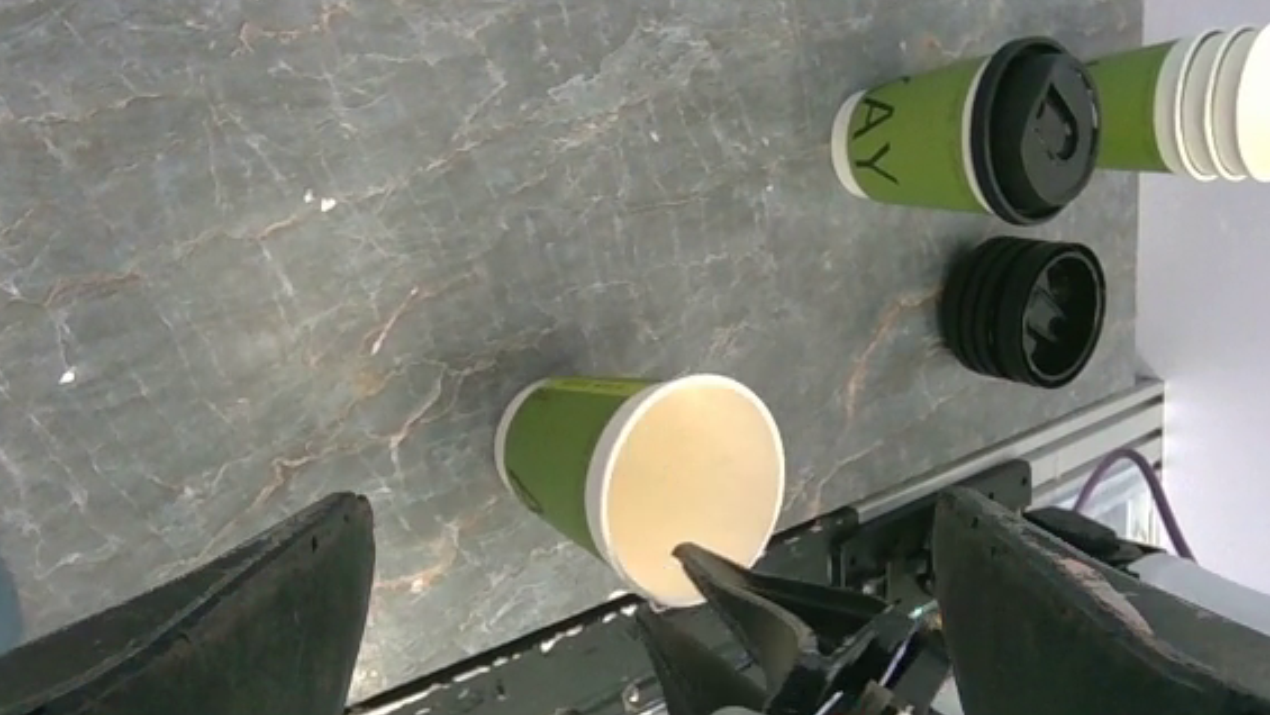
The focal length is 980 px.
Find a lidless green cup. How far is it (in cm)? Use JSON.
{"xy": [641, 462], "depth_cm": 35.8}
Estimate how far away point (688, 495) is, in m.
0.37
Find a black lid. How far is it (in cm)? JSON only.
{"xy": [1039, 113], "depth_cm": 45.1}
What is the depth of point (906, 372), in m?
0.61
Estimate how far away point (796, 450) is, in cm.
55.9
